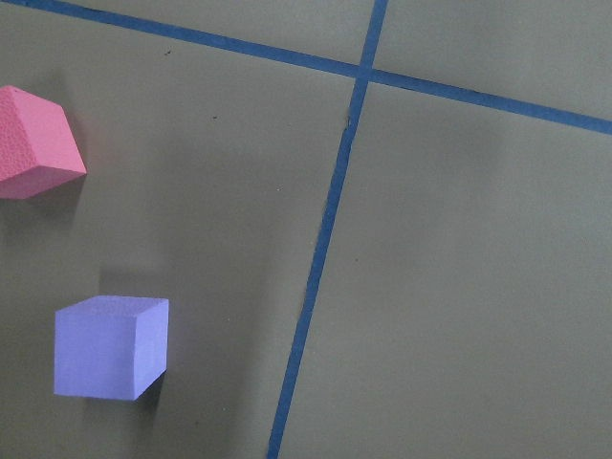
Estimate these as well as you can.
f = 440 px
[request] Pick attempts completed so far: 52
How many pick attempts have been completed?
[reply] 52 pick attempts have been completed.
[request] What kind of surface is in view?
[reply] It is a flat grey surface with blue lines that cross each other.
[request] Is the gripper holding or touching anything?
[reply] Nothing that can be seen
[request] What's the as-the-crow-flies distance from the red block @ (34, 144) to the purple block @ (111, 345) in m?
[reply] 0.150 meters
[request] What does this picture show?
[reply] A pink block and a bluish-purple block sit on a grey surface crossed by blue lines.
[request] Tell me how wide the purple block @ (111, 345) is. Answer in m.
[reply] 0.083 meters
